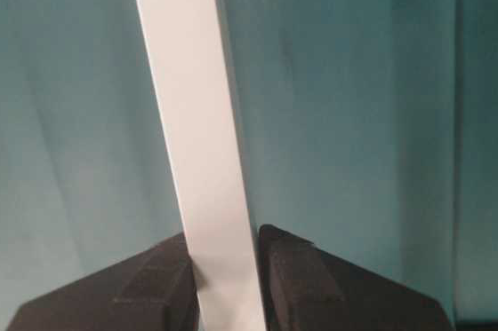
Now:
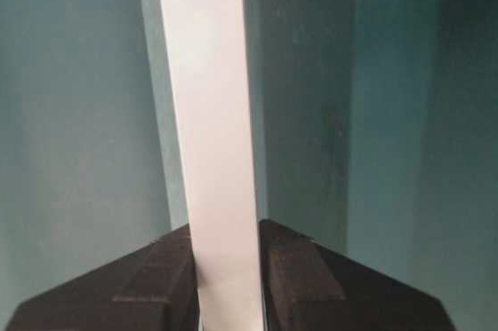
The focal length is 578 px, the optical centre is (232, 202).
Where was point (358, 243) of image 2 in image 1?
[308, 112]
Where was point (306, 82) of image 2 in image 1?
[273, 30]
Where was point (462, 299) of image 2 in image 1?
[366, 139]
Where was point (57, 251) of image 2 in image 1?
[156, 131]
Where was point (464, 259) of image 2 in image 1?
[363, 116]
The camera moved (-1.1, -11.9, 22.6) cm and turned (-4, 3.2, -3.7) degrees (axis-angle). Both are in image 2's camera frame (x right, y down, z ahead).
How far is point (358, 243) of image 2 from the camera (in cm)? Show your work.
Match in image 1: (308, 112)
Lens distortion: small
With the camera's turn undone = (308, 112) rotated by (4, -3.2, 3.7) degrees = (283, 75)
Parallax in y = 75 - 243 = -168 px
Pixels from centre = 75 - 202 = -127 px
Depth = (focal length × move down - pixels from centre × move ahead) / parallax = (578 × (-11.9) - (-127) × 22.6) / (-168) = (-6878.2 - (-2870.2)) / (-168) = -4008 / (-168) = 23.9 cm
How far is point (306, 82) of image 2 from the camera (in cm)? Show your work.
Match in image 1: (273, 30)
Lens distortion: small
With the camera's turn undone = (273, 30) rotated by (4, -3.2, 3.7) degrees = (254, -12)
Parallax in y = -12 - 82 = -94 px
Pixels from centre = -12 - 202 = -214 px
Depth = (focal length × move down - pixels from centre × move ahead) / parallax = (578 × (-11.9) - (-214) × 22.6) / (-94) = (-6878.2 - (-4836.4)) / (-94) = -2041.8 / (-94) = 21.7 cm
